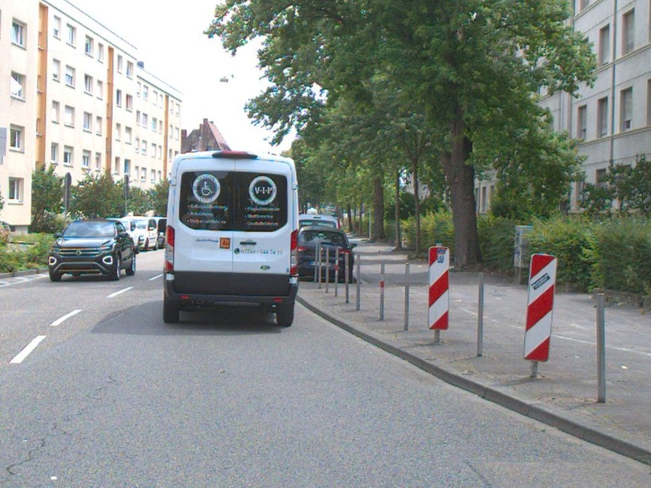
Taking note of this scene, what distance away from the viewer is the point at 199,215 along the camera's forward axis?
1510 cm

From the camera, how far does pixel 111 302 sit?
19974 mm

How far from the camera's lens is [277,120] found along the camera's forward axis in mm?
75566

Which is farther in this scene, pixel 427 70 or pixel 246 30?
pixel 246 30

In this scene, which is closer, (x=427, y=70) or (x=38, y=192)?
(x=427, y=70)

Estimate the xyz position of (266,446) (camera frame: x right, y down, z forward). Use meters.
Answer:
(-0.41, 1.34, 7.49)

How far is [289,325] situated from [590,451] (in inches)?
347

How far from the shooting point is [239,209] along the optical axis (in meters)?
15.2

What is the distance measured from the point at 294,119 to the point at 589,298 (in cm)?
5283

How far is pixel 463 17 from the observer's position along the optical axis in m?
29.5

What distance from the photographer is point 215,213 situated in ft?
49.8

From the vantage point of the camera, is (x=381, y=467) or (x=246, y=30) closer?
(x=381, y=467)

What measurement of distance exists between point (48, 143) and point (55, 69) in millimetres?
5600

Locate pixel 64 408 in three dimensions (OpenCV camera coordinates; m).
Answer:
(-2.10, 1.27, 8.61)

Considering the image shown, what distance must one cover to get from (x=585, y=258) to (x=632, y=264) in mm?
3860

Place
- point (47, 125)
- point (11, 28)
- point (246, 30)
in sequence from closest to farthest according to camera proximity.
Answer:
point (246, 30) < point (11, 28) < point (47, 125)

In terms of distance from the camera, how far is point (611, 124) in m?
47.4

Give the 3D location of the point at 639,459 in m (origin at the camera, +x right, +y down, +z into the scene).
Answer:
(2.13, 1.40, 7.62)

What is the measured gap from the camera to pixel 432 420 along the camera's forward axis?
8.78 metres

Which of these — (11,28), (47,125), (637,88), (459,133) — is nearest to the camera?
(459,133)

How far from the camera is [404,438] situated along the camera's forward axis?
316 inches

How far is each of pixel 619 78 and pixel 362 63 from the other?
62.7 ft

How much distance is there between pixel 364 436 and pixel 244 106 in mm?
64776
